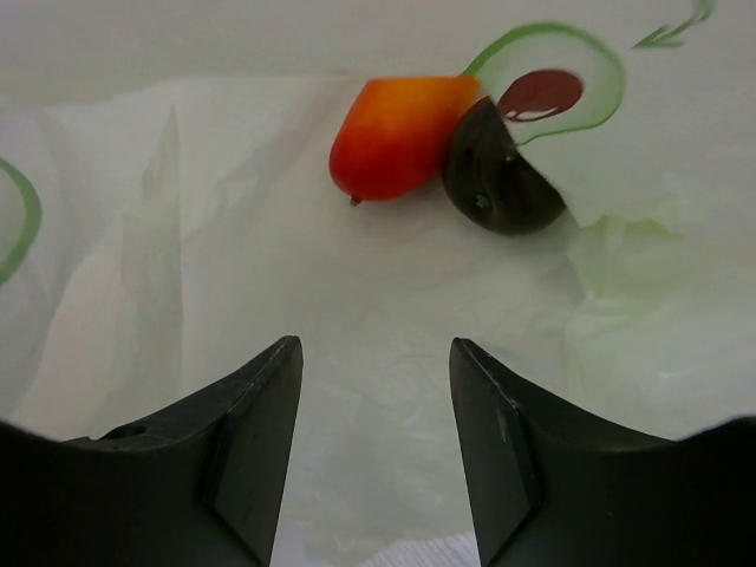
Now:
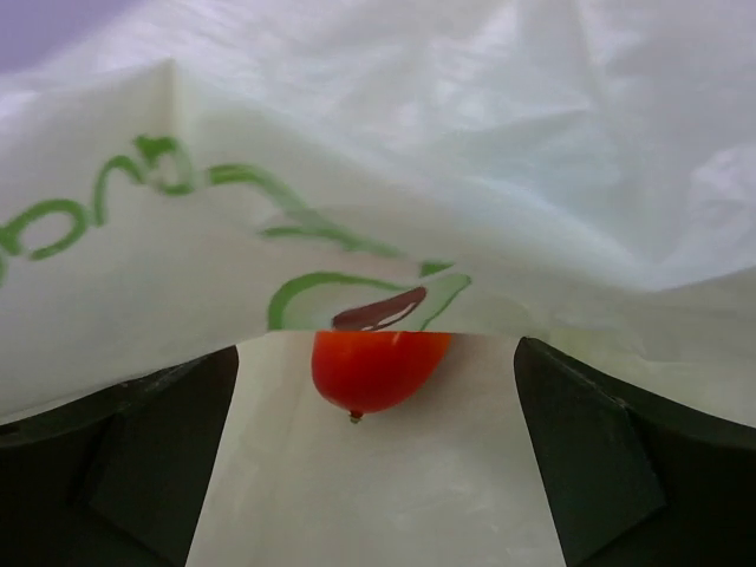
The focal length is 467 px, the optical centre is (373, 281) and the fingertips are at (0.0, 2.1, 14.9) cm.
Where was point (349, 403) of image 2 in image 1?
[352, 189]
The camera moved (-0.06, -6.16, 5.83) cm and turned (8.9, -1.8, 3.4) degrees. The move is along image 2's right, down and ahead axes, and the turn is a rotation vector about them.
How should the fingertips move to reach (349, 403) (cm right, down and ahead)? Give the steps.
In image 1: (352, 189)
Lens distortion: small
Corrected for the turn = (352, 189) rotated by (-8.9, 1.8, -3.4) degrees = (364, 264)
Parallax in y = 264 − 403 = -139 px
Pixels from centre = 264 − 281 = -17 px
Depth = (focal length × move down − pixels from centre × move ahead) ÷ parallax = (467 × (-6.16) − (-17) × 5.83) ÷ (-139) = (-2876.72 − (-99.11)) ÷ (-139) = -2777.61 ÷ (-139) = 20.0 cm
Right of the camera = (x − centre x) × depth ÷ focal length = (349 − 373) × 20.0 ÷ 467 = -1.0 cm
Down from the camera = (y − centre y) × depth ÷ focal length = (403 − 281) × 20.0 ÷ 467 = 5.2 cm
Offset = (right, down, depth) − fingertips = (-1.0, 5.2, 20.0) − (0.0, 2.1, 14.9) = (-1.0, 3.1, 5.1) cm
Would closing now pinch that exact spot? no
